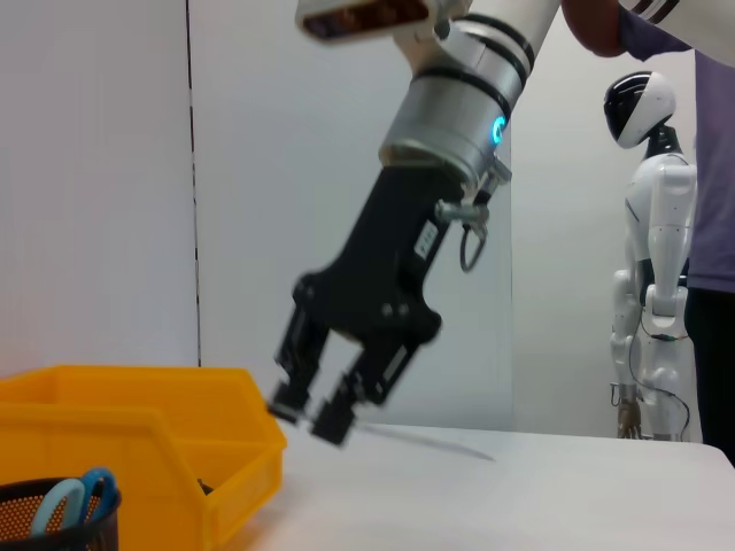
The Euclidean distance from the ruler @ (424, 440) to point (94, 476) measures 496 millimetres.
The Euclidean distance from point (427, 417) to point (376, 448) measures 127 millimetres.
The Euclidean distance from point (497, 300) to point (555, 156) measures 1745 millimetres.
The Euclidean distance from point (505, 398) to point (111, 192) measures 504 millimetres.
